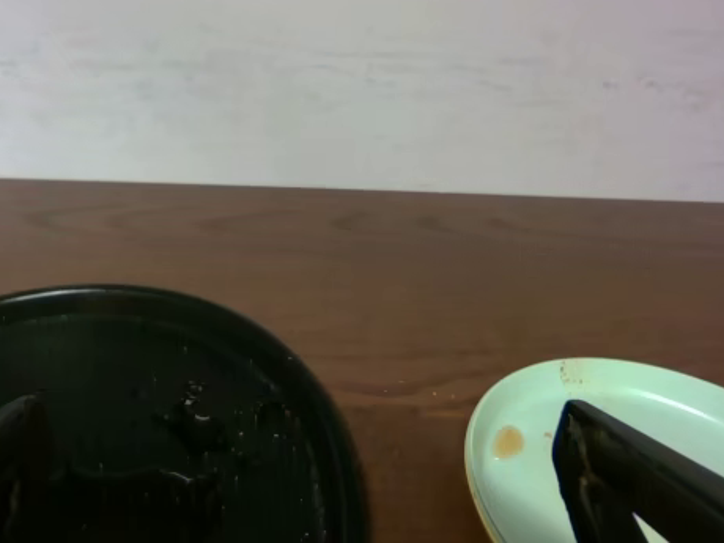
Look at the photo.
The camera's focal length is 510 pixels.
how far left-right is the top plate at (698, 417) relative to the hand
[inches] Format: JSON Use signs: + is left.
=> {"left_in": -9.5}
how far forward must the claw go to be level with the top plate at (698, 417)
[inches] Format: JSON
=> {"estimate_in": 6.6}
